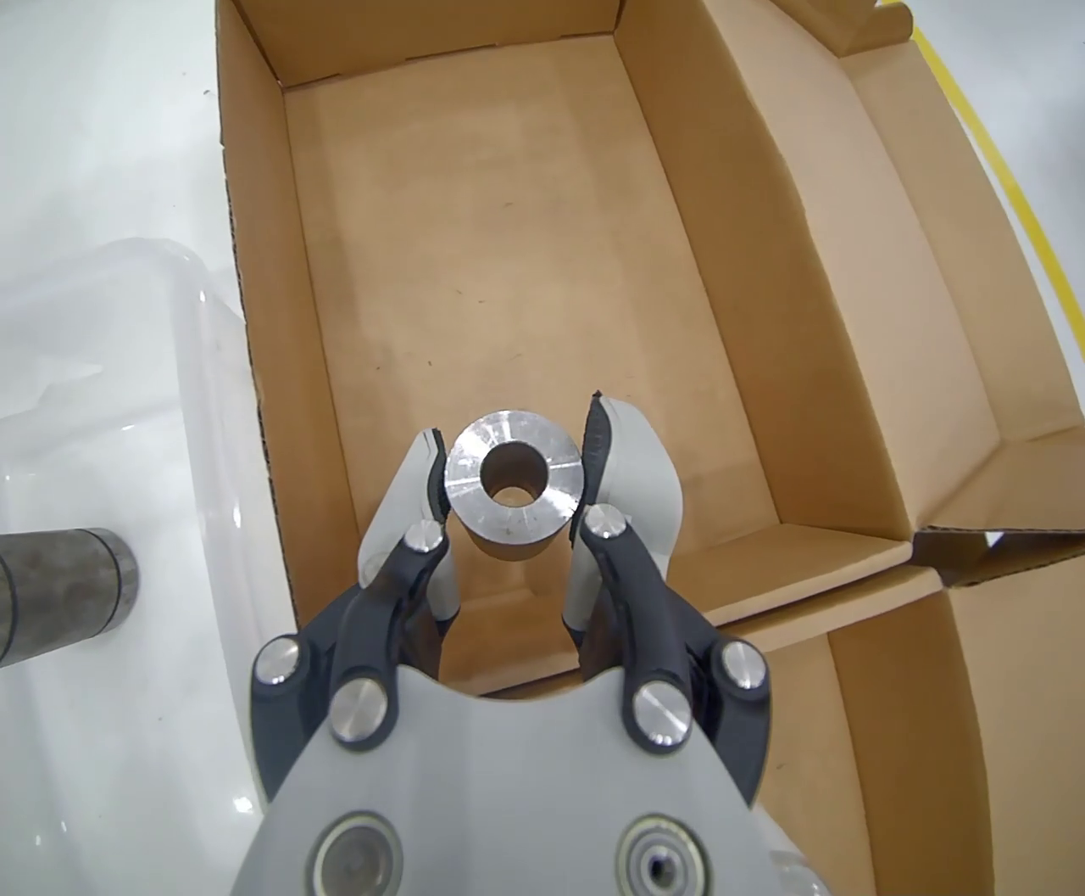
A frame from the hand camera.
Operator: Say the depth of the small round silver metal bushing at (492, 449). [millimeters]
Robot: 114 mm.
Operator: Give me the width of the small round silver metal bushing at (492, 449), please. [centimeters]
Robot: 3.8 cm.
